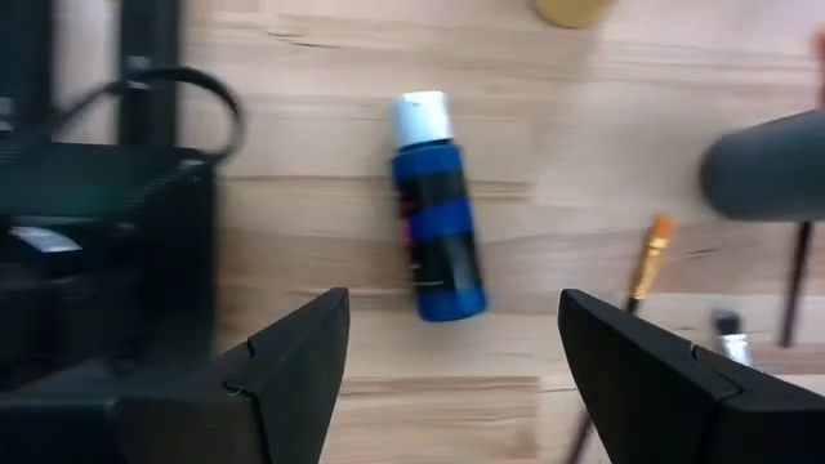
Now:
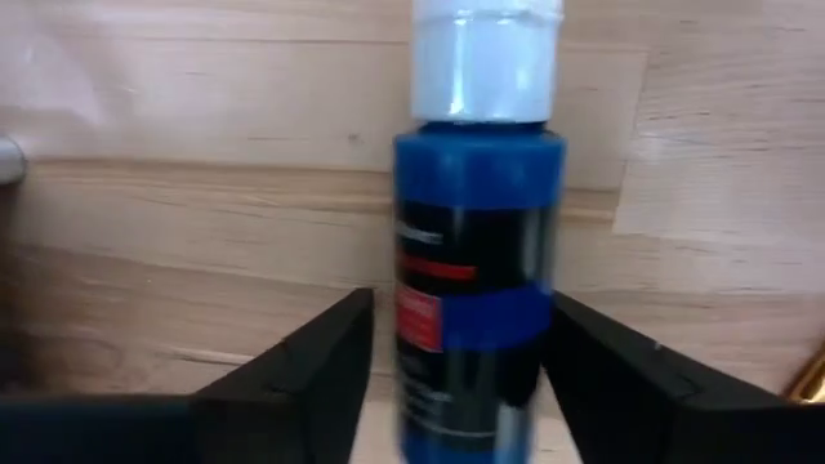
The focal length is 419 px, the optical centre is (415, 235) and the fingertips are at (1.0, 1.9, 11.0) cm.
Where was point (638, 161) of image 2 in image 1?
[537, 169]
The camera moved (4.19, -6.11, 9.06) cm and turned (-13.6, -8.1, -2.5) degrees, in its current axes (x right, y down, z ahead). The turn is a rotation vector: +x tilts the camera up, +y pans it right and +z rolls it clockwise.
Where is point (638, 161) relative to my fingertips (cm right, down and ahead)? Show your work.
Match in image 1: (537, 169)
Lens distortion: small
With the camera's turn undone = (537, 169) rotated by (13.6, 8.1, 2.5) degrees = (622, 61)
Disparity in y = 61 - 161 = -100 px
Pixels from centre = 61 - 235 = -174 px
Depth = (focal length * move down - pixels from centre * move ahead) / disparity = (419 * (-6.11) - (-174) * 9.06) / (-100) = (-2560.09 - (-1576.44)) / (-100) = -983.65 / (-100) = 9.8 cm
Right of the camera = (x - centre x) * depth / focal length = (638 - 415) * 9.8 / 419 = 5.2 cm
Down from the camera = (y - centre y) * depth / focal length = (161 - 235) * 9.8 / 419 = -1.7 cm
From the fingertips = (right, down, depth) - fingertips = (5.2, -1.7, 9.8) - (1.0, 1.9, 11.0) = (4.2, -3.6, -1.2) cm
Between the fingers? no
